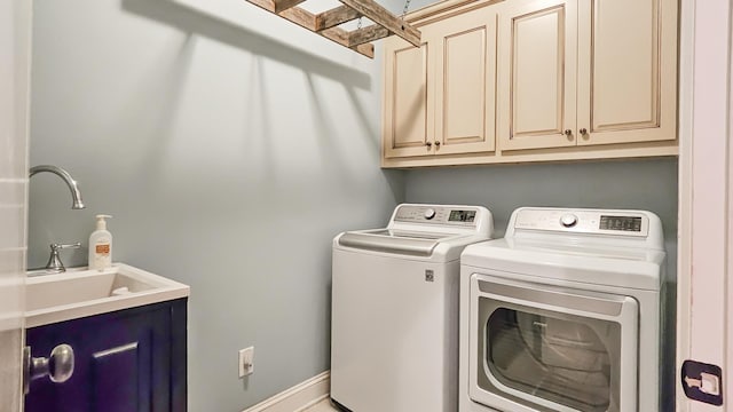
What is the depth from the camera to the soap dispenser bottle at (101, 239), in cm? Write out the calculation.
Edges: (101, 214), (99, 270)
Actual size across the view: about 18.9 cm
Size in the image = sqrt((101 - 99)^2 + (270 - 214)^2) = 56 px
Focal length: about 380 px
Depth = focal length * actual size / size in the image = 380 * 18.9 / 56 = 128.2 cm
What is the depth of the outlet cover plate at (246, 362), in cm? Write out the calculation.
Edges: (246, 347), (245, 376)
Actual size across the view: about 13.9 cm
Size in the image = sqrt((246 - 245)^2 + (376 - 347)^2) = 29 px
Depth = focal length * actual size / size in the image = 380 * 13.9 / 29 = 182.1 cm
